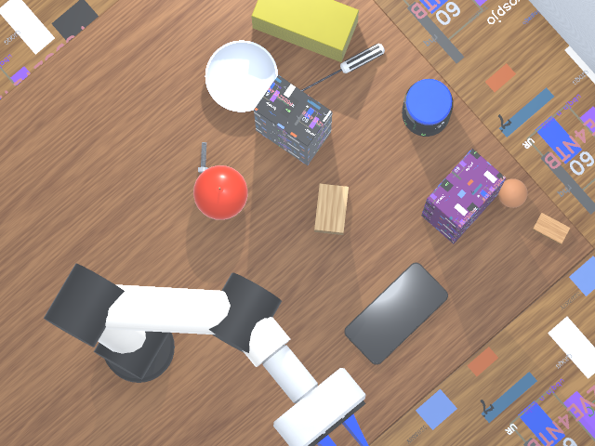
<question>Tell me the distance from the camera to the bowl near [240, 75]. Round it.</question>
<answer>3.8 m</answer>
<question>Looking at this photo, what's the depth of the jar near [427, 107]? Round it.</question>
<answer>3.7 m</answer>
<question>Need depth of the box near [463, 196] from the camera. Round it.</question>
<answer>3.6 m</answer>
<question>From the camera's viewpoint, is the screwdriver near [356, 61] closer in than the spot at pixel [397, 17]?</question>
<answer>yep</answer>
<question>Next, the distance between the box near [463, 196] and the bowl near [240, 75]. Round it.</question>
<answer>0.4 m</answer>
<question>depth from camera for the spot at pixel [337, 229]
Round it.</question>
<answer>3.8 m</answer>
